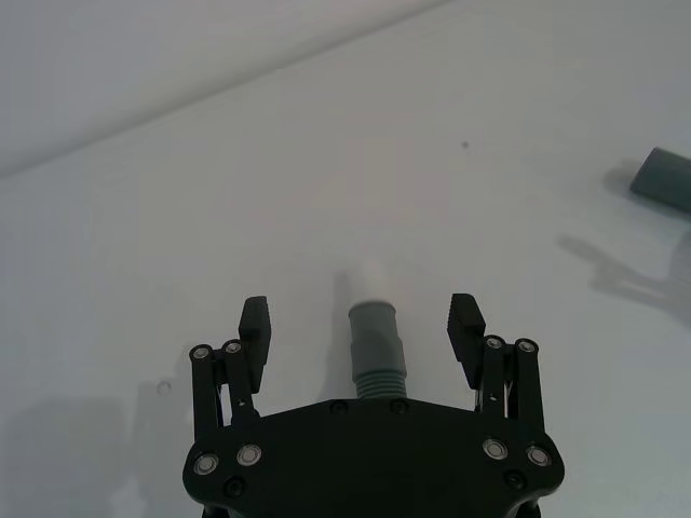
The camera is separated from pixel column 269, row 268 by 30.1 cm.
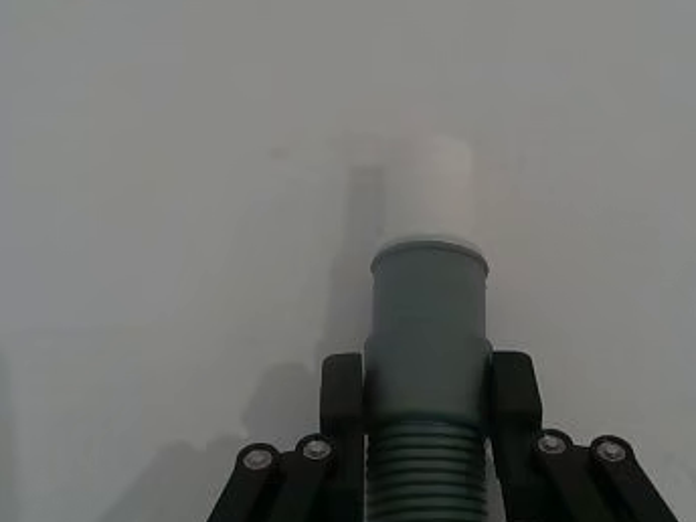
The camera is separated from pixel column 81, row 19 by 24.2 cm.
